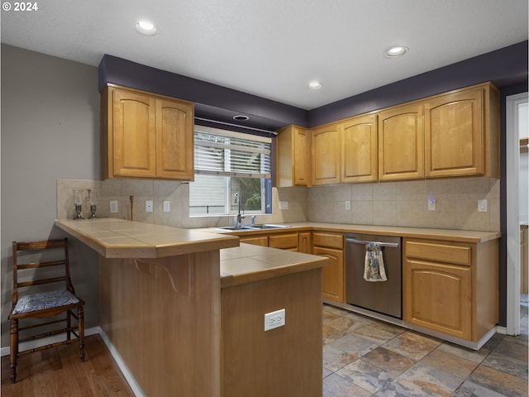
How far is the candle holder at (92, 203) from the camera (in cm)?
269.1
